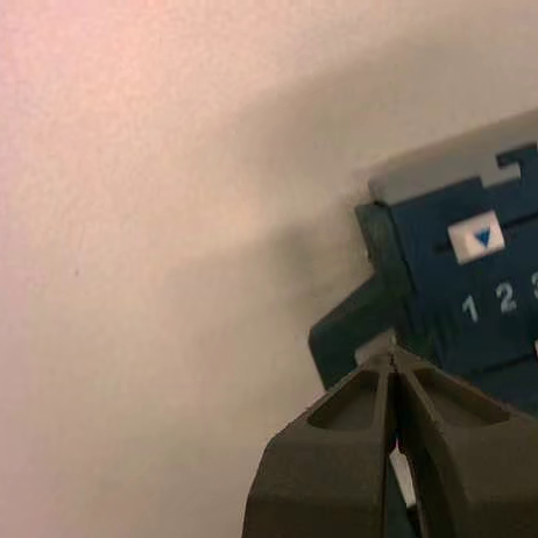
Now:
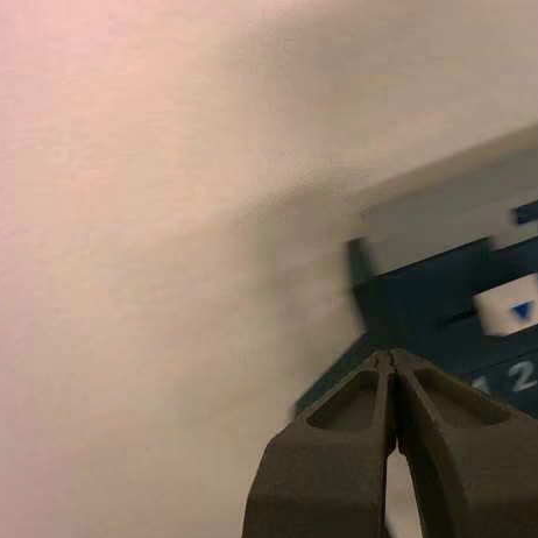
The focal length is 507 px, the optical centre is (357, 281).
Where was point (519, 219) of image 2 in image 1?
[500, 163]
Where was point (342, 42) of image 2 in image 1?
[358, 42]
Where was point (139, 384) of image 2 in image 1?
[164, 335]
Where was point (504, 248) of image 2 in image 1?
[490, 186]
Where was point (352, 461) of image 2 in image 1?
on the gripper
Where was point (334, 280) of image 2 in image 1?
[344, 244]
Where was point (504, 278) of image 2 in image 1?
[490, 211]
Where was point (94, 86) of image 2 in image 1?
[149, 69]
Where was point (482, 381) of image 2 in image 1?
[470, 301]
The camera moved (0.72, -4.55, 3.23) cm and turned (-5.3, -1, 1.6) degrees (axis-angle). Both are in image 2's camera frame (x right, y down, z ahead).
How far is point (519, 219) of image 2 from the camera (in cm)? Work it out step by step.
Match in image 1: (500, 163)
Lens distortion: small
Corrected for the turn = (500, 163) rotated by (5.3, 1, -1.6) degrees = (509, 107)
Disparity in y = 107 - 219 = -112 px
Pixels from centre = 107 - 281 = -174 px
Depth = (focal length * move down - pixels from centre * move ahead) / disparity = (507 * (-4.55) - (-174) * 3.23) / (-112) = (-2306.85 - (-562.02)) / (-112) = -1744.83 / (-112) = 15.6 cm
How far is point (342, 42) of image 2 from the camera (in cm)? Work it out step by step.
Match in image 1: (358, 42)
Lens distortion: small
Corrected for the turn = (358, 42) rotated by (5.3, 1, -1.6) degrees = (359, -18)
Disparity in y = -18 - 42 = -60 px
Pixels from centre = -18 - 281 = -299 px
Depth = (focal length * move down - pixels from centre * move ahead) / disparity = (507 * (-4.55) - (-299) * 3.23) / (-60) = (-2306.85 - (-965.77)) / (-60) = -1341.08 / (-60) = 22.4 cm
